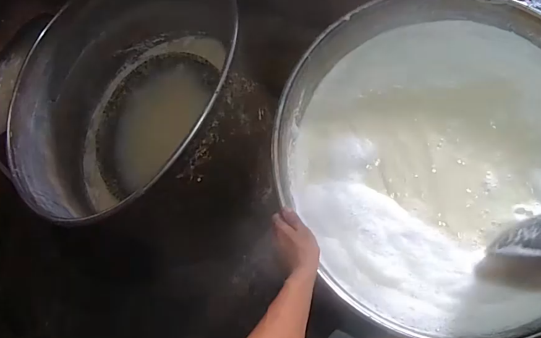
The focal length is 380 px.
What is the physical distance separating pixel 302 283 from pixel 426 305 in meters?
0.27

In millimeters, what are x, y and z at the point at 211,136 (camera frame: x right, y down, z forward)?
(-132, -67, 831)

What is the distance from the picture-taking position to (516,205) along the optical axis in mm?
656

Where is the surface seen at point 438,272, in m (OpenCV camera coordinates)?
(0.313, 0.204, 0.663)

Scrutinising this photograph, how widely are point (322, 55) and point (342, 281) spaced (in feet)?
1.54

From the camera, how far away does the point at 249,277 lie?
53.50 inches

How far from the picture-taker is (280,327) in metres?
0.47

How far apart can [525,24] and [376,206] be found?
57.6 cm

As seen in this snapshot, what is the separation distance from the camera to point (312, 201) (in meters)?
0.75

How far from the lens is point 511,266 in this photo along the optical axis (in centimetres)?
59.1

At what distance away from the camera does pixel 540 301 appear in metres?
0.56

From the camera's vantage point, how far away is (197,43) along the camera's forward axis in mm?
1243

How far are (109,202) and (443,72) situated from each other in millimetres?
1077

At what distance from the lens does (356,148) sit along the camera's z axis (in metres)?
0.80

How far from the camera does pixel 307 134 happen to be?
33.07 inches

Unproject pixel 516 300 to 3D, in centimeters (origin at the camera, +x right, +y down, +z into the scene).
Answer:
(43.7, 25.5, 56.9)
